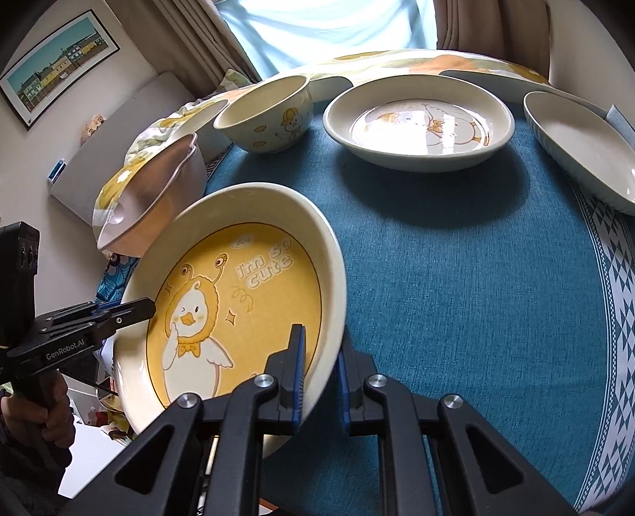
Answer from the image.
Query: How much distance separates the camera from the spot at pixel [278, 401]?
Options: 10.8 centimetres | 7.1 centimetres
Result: 7.1 centimetres
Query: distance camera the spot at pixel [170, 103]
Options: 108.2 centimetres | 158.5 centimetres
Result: 108.2 centimetres
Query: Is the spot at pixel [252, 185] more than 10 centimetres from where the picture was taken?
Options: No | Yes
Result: Yes
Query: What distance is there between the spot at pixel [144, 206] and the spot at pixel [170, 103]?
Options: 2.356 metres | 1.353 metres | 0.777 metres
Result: 1.353 metres
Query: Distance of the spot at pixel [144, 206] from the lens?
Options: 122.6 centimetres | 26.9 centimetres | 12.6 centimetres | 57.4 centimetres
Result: 26.9 centimetres
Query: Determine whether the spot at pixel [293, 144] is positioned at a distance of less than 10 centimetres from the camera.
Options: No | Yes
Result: No
